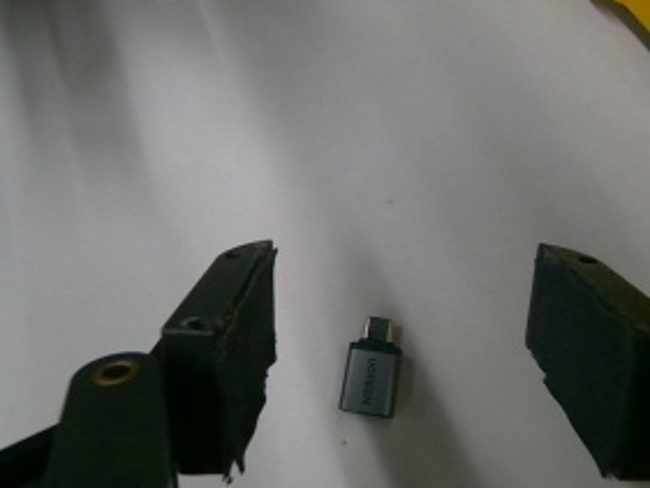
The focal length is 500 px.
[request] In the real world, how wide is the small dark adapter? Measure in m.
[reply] 0.013 meters
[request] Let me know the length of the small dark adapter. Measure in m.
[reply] 0.026 meters
